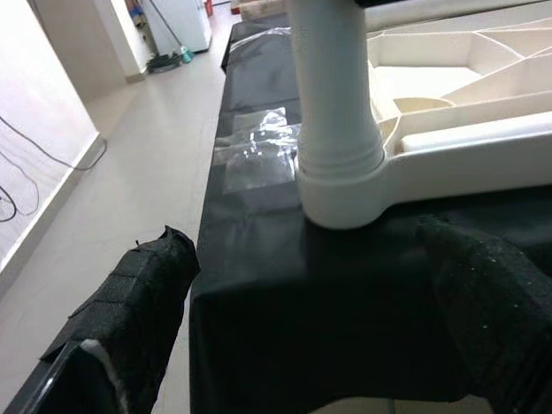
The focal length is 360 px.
How far off is the point at x=229, y=105 from whoever took this picture?
Options: 96 millimeters | 45 millimeters | 207 millimeters | 445 millimeters
445 millimeters
Please determine whether the point at x=332, y=49 is closer to the camera than the point at x=496, y=369.
Options: No | Yes
No
Depth-wise, how much farther is the point at x=318, y=47 than the point at x=129, y=354?
Options: 60 millimeters | 36 millimeters | 101 millimeters
101 millimeters
Camera-to-point at x=403, y=298 range?
Options: 747 millimeters | 197 millimeters | 384 millimeters
197 millimeters
